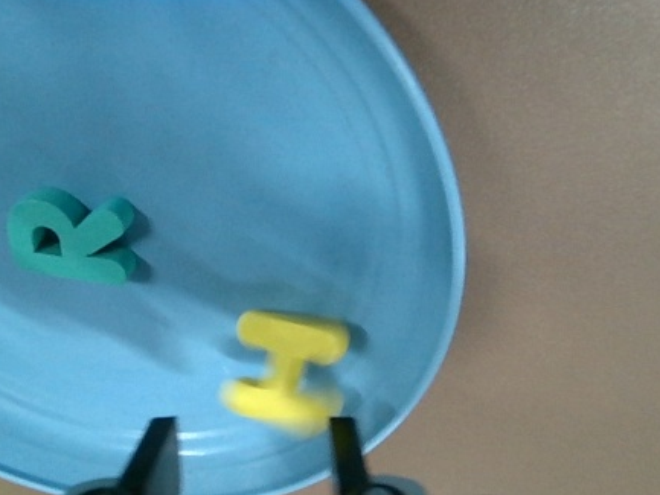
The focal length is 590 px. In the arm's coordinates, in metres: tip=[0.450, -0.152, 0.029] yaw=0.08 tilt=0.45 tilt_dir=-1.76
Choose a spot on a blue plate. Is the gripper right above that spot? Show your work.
Blue plate: pixel (96, 31)
Where the gripper would land: (261, 402)
Gap right in the picture ≈ -0.037 m
Gap up in the picture ≈ 0.105 m
Picture right, in the arm's axes = (cos(yaw), sin(yaw)) = (cos(0.08), sin(0.08)) = (0.997, 0.080)
Picture up, in the arm's axes = (-sin(yaw), cos(yaw)) = (-0.080, 0.997)
Move = gap right × picture right + gap up × picture up = -0.037 × (0.997, 0.080) + 0.105 × (-0.080, 0.997) = (-0.045, 0.102) m
New position = tip + move = (0.450, -0.152) + (-0.045, 0.102) = (0.405, -0.050) m
Length of the move = √((-0.045)² + 0.102²) = 0.111 m
Lined up (within 0.02 m)? 0.111 ≥ 0.02, so no
